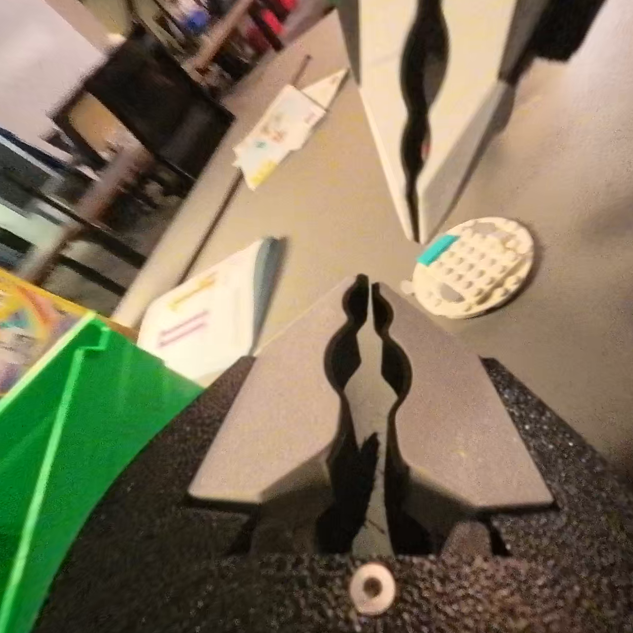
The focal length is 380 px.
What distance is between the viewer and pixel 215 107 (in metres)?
2.18

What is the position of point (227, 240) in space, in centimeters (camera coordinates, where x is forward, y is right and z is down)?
(45.3, -9.6, -8.6)

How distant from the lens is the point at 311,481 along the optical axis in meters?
0.07

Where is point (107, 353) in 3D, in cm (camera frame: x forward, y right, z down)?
(22.5, -11.1, 2.0)

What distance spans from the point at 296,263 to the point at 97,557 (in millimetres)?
277

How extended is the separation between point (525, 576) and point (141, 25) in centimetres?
240.8

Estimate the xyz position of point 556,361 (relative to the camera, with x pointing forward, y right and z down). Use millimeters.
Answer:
(144, 99, 18)

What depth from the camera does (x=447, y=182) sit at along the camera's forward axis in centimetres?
14.2

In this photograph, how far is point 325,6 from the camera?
427.6 cm

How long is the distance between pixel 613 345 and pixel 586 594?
4.78 inches

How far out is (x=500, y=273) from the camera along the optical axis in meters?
0.18

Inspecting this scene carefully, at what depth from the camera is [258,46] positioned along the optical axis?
503.6 cm

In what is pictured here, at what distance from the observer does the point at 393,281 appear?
23.5cm

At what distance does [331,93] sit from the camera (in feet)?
1.56

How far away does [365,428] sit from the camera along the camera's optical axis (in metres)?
0.19
